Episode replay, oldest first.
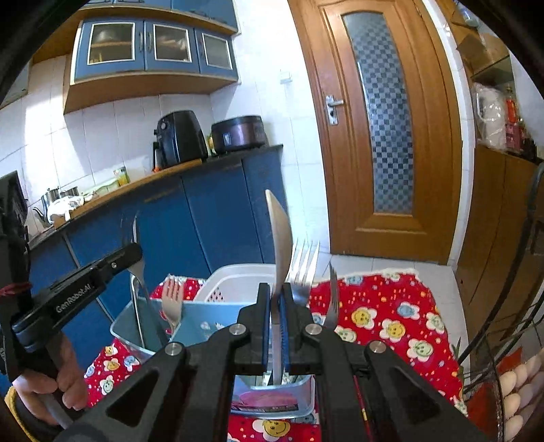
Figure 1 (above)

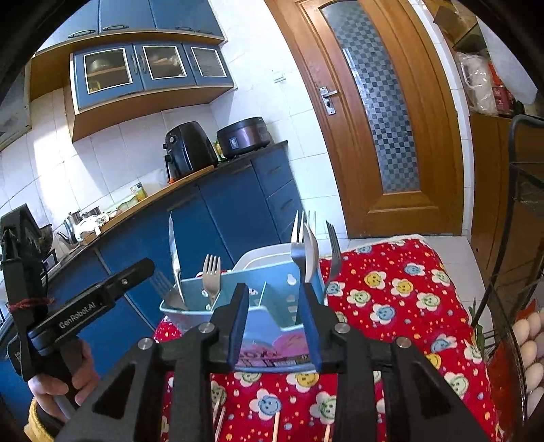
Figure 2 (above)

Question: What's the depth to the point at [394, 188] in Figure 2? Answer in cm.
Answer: 110.8 cm

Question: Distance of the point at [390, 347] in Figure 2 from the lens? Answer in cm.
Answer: 6.6 cm

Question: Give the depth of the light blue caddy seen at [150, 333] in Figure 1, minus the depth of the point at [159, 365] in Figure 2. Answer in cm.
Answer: 13.4 cm

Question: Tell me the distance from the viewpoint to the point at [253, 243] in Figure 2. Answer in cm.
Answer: 106.5 cm

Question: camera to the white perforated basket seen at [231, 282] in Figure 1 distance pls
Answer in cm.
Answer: 32.8 cm

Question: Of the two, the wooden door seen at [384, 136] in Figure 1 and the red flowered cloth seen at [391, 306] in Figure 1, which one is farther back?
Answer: The wooden door

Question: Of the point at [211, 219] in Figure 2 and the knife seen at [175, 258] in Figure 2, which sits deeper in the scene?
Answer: The point at [211, 219] in Figure 2

